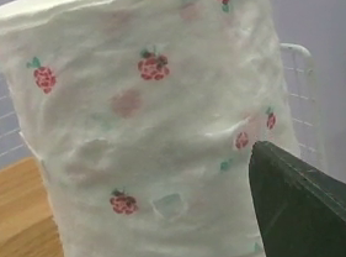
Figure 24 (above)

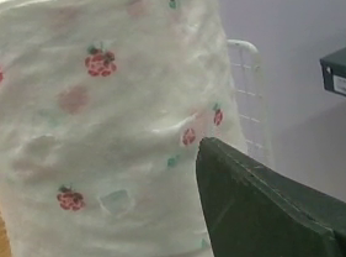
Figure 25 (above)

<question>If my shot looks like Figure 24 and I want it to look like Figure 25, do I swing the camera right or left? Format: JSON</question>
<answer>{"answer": "right"}</answer>
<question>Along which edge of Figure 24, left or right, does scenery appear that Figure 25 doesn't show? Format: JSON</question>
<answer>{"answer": "left"}</answer>
